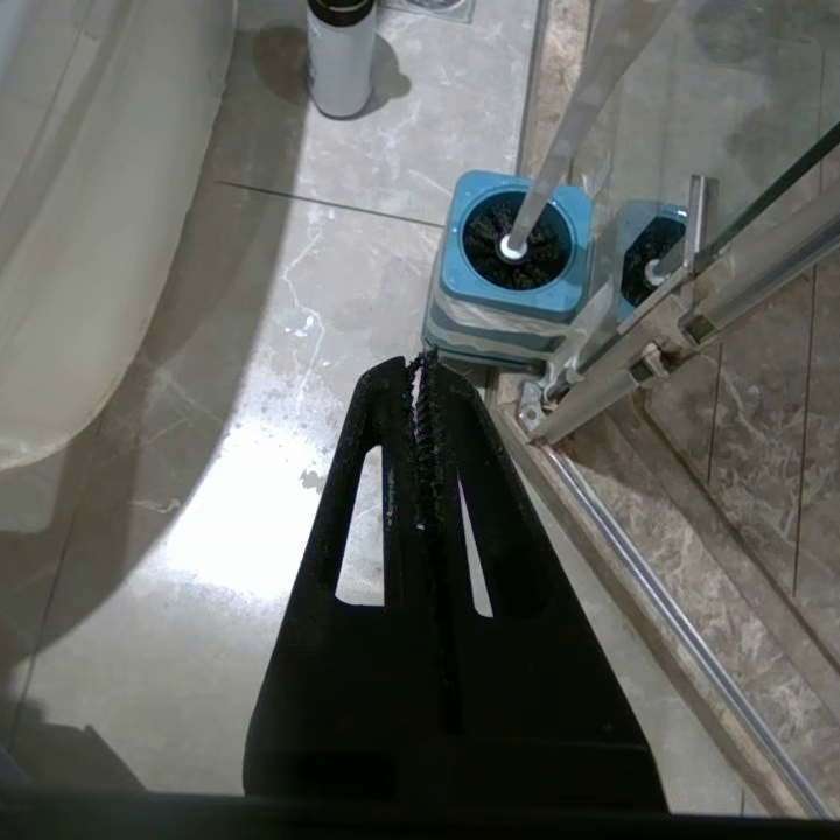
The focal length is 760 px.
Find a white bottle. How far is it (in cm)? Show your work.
Location: (340, 53)
Endpoints: (309, 59), (372, 59)
Size in the image = 372 - 309 = 63 px
Actual size: about 5.5 cm
Depth = focal length * actual size / size in the image = 760 * 5.5 / 63 = 66.3 cm
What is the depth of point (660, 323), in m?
0.398
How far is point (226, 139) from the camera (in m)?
0.718
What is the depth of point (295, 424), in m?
0.668
